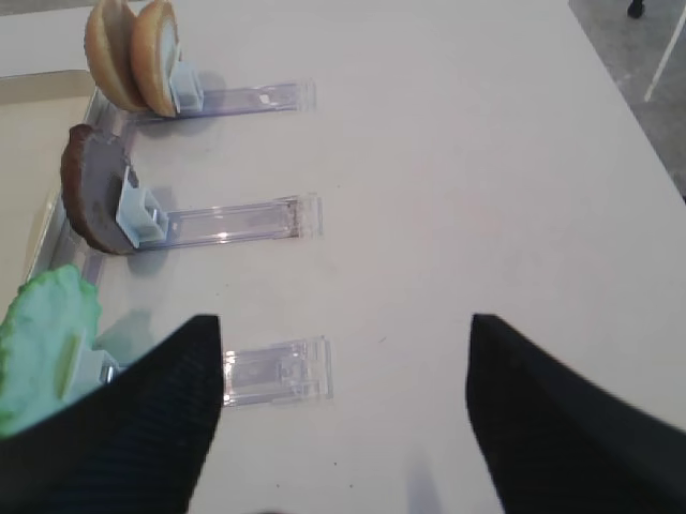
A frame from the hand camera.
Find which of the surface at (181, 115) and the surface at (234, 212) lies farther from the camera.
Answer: the surface at (181, 115)
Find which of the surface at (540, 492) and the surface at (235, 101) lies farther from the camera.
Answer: the surface at (235, 101)
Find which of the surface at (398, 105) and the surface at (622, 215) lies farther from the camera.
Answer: the surface at (398, 105)
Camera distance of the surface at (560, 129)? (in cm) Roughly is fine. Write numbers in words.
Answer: forty-four centimetres
